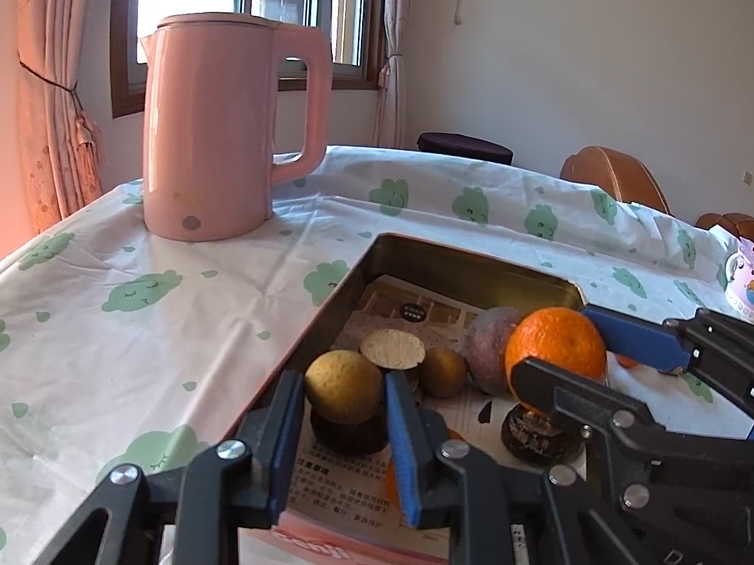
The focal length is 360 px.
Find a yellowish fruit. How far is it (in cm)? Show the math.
Position in the image: (341, 381)
Edges: (344, 350), (344, 423)
Span in pixels = 423 - 350 = 73 px
Physical span ≈ 2.5 cm
Distance = focal length * physical span / span in pixels = 360 * 2.5 / 73 = 12.3 cm
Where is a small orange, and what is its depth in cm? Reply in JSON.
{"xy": [563, 338], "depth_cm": 11.7}
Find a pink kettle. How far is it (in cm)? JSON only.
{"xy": [211, 92], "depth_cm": 26.1}
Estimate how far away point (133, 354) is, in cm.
19.2
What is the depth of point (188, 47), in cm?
23.1
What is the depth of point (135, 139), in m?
0.864
